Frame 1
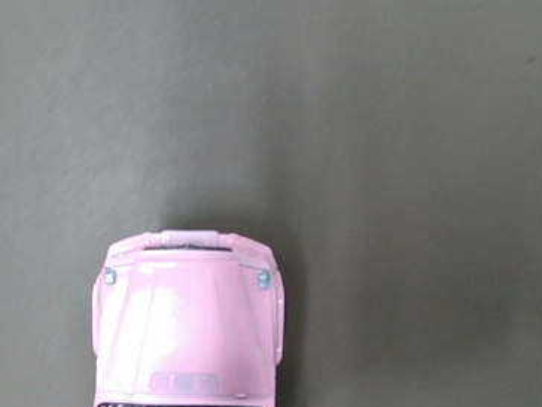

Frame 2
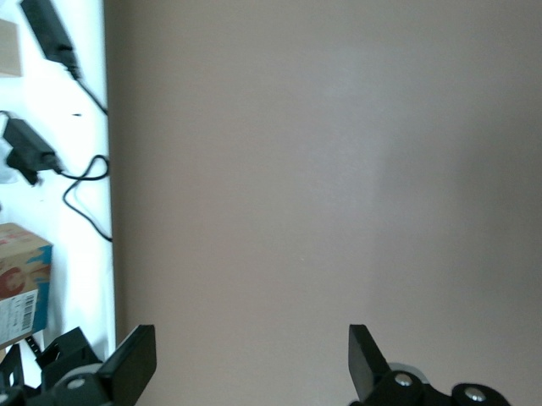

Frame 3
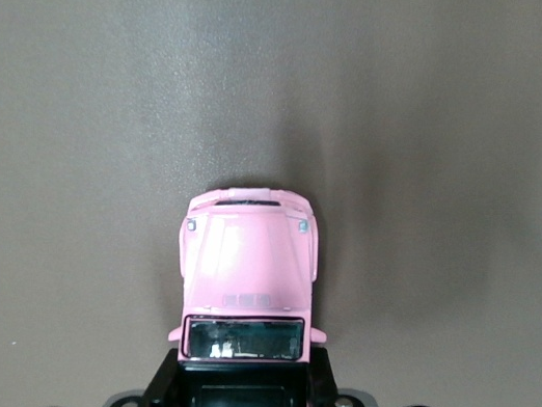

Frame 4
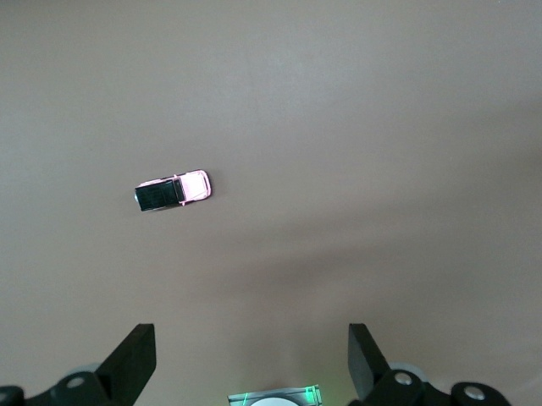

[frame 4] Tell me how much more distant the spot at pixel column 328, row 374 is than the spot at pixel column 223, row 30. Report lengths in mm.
About 125 mm.
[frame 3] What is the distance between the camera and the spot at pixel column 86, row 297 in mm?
About 177 mm.
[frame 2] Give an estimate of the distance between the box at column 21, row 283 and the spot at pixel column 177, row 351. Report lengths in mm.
About 343 mm.
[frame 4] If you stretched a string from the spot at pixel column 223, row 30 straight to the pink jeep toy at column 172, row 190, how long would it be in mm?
About 286 mm.
